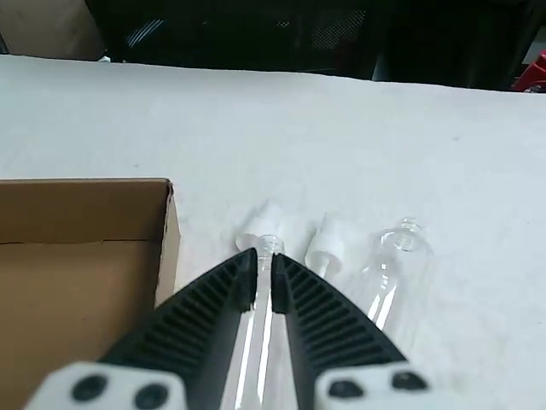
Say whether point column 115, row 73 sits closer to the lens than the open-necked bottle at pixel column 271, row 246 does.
no
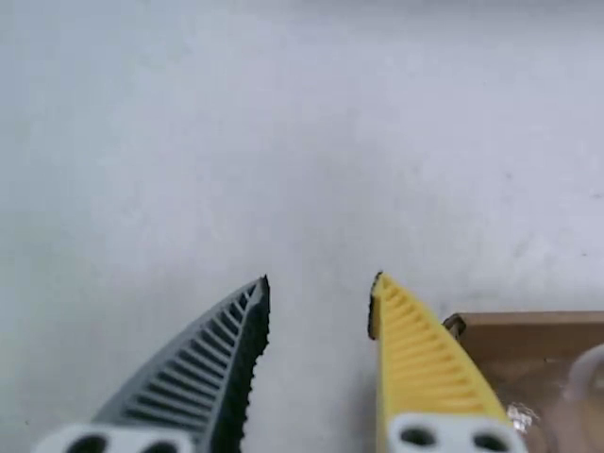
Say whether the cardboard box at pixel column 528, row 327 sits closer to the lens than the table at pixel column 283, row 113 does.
yes
